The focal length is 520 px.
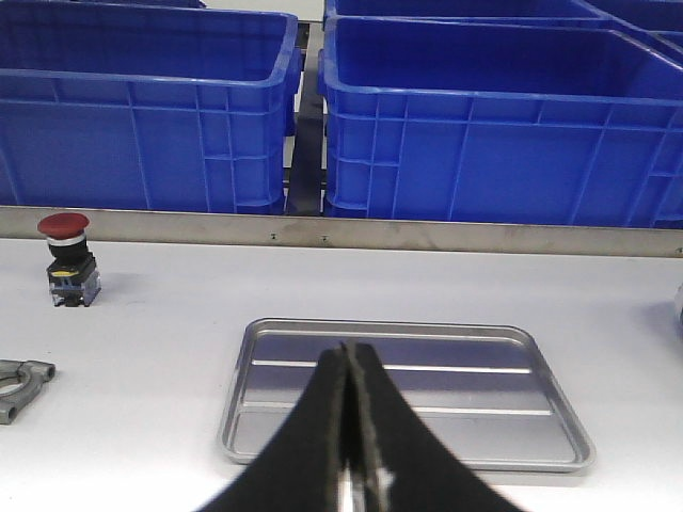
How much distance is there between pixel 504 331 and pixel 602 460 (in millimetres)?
129

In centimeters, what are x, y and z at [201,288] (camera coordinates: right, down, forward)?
(-13.0, 4.3, 50.1)

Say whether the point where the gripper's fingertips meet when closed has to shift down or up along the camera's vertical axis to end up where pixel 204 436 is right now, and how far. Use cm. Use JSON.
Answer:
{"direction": "down", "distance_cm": 9.2}

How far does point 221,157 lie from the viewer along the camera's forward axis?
543mm

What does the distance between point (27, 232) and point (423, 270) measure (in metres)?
0.430

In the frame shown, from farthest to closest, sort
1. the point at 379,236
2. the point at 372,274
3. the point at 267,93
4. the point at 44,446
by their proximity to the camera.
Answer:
the point at 379,236, the point at 372,274, the point at 267,93, the point at 44,446

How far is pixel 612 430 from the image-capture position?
36.5 centimetres

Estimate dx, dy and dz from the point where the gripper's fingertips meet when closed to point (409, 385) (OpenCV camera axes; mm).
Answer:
(50, 73, 272)

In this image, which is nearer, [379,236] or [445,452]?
[445,452]

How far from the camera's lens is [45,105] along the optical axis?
1.679ft

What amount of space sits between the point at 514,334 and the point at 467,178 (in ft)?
0.615

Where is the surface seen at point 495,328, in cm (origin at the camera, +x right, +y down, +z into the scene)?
(13.4, 7.2, 45.0)

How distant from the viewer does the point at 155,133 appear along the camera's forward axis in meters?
0.530

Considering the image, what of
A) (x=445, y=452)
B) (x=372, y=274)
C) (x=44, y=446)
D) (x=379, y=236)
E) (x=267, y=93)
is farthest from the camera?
(x=379, y=236)

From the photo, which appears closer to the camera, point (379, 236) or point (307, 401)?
point (307, 401)

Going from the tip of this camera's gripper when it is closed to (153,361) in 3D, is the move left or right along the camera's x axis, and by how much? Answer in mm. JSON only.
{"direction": "left", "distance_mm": 145}

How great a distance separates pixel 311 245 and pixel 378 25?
0.375m

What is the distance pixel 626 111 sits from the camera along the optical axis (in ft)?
1.698

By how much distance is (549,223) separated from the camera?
1.955ft

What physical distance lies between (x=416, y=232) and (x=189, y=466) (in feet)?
1.163

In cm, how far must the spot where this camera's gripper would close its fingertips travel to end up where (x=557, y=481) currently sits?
27.0

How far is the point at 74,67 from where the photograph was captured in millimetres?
784

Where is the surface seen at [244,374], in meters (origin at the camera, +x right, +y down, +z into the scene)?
(-0.069, 0.096, 0.387)

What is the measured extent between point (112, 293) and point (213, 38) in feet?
1.456

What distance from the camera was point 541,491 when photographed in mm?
317

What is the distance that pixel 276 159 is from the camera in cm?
56.9

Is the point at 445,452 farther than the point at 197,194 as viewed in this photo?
No
